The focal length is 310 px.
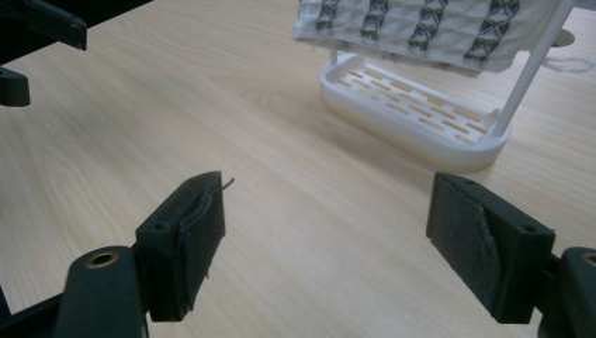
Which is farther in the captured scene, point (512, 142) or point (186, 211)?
point (512, 142)

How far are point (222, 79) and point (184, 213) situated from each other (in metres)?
0.297

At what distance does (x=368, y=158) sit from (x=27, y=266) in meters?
0.264

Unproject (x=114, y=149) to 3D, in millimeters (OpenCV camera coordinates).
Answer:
(-172, -18, 286)

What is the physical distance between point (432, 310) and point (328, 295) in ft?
0.193

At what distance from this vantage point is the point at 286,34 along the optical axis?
395mm

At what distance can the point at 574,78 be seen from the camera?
0.285m

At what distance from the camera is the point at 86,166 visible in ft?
0.903

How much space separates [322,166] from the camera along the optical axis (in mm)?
247

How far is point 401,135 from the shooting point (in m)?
0.241

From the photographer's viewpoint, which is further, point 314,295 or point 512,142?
point 512,142

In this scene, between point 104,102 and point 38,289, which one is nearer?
point 38,289

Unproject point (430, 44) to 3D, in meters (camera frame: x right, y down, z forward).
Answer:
(0.085, -0.079, 0.193)

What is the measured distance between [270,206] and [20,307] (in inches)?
6.86

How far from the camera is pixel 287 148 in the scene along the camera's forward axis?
264mm

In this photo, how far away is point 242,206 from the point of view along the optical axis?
23.1cm

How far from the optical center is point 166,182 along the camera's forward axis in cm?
25.4
